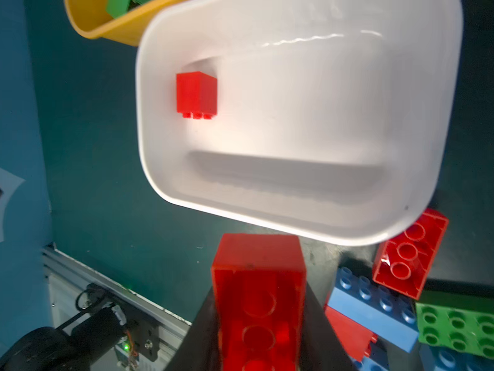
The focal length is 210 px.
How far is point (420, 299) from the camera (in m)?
0.17
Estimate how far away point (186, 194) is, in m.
0.20
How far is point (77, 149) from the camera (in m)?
0.40
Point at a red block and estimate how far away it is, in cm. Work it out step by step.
Position in the image: (257, 269)
Opposite edges: (215, 304), (303, 304)
Size in the image = 303 − 215 = 88 px
True size ≈ 2.9 cm
Depth = focal length × true size / size in the image = 210 × 2.9 / 88 = 6.9 cm
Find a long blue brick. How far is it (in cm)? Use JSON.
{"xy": [365, 301], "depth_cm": 17.0}
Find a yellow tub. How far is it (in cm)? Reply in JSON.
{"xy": [93, 22], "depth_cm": 25.4}
